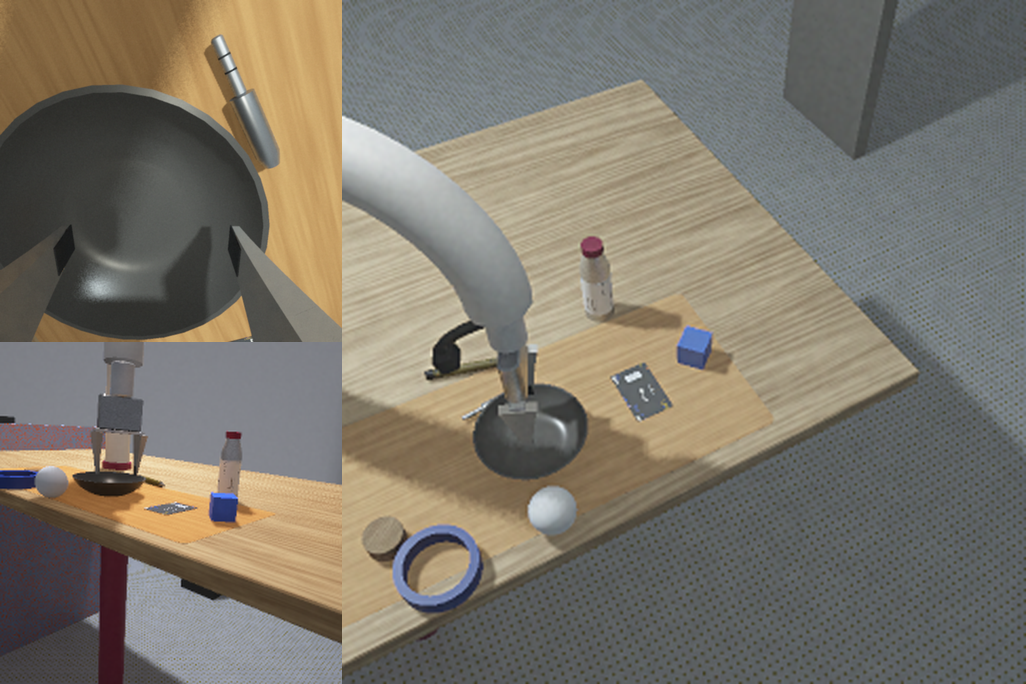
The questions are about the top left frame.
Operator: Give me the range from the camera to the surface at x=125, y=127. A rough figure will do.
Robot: 132 millimeters
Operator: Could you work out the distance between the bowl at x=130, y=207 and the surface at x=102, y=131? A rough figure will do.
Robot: 50 millimeters
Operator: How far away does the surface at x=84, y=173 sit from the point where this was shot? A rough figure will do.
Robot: 150 millimeters
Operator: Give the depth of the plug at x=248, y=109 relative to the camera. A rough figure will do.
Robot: 125 millimeters
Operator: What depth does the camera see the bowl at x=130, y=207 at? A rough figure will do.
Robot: 156 millimeters
